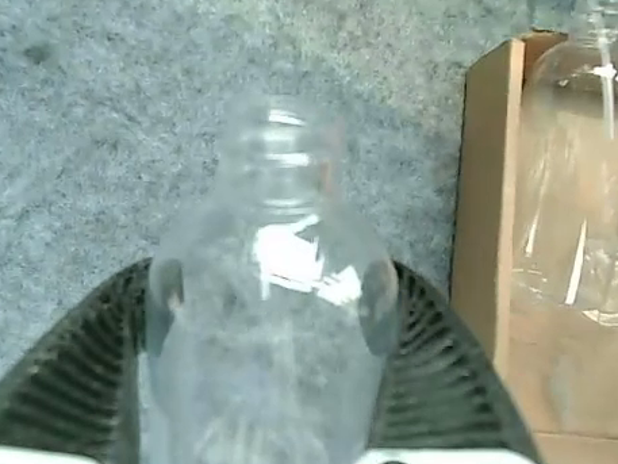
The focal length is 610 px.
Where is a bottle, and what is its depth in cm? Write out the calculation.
Pixel: (586, 104)
Endpoints: (569, 304), (592, 9)
Span in pixels = √((592 - 569)² + (304 - 9)²) = 296 px
Actual span ≈ 12.2 cm
Depth = focal length · actual span / span in pixels = 610 · 12.2 / 296 = 25.1 cm
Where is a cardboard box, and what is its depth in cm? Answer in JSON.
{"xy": [561, 363], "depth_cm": 25.5}
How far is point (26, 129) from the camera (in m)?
0.241
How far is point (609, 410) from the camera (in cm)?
25.4
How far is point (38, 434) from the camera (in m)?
0.079
